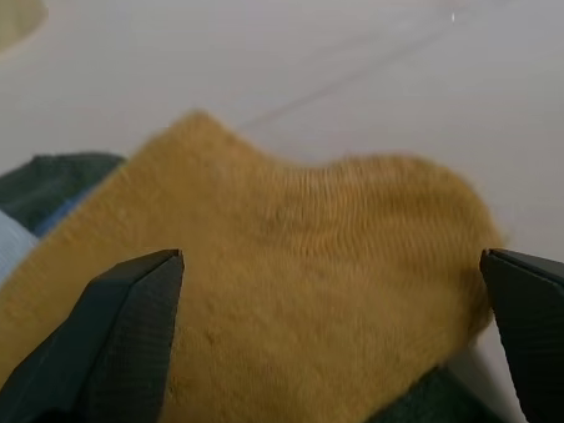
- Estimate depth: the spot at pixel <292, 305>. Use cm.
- Roughly 10.2 cm from the viewpoint.
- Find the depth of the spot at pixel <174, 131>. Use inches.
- It's 5.1 in away.
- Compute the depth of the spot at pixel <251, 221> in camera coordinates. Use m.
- It's about 0.119 m away.
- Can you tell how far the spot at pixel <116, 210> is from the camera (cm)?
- Depth: 11.8 cm.
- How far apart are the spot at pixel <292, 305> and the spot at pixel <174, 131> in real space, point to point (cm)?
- It comes to 5.7 cm.
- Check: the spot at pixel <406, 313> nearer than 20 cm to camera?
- yep
